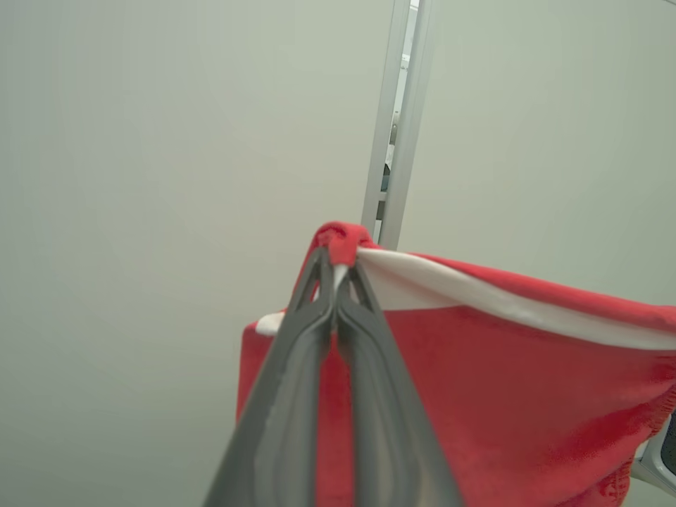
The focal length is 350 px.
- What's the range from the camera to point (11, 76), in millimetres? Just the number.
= 432
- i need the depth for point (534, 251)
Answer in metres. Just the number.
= 0.653
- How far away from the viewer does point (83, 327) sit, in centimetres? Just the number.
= 54.4
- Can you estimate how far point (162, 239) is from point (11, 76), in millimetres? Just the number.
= 306
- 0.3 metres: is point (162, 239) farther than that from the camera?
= yes
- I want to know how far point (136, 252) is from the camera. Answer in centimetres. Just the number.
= 54.1
